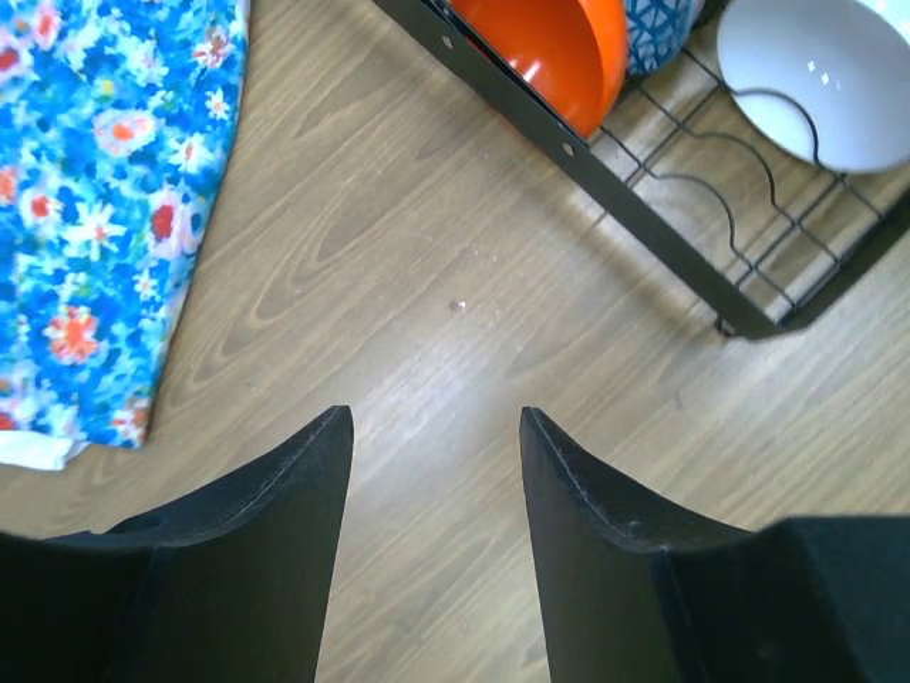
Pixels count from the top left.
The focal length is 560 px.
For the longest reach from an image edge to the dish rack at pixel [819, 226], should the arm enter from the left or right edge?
left
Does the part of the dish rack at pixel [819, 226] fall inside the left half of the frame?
no
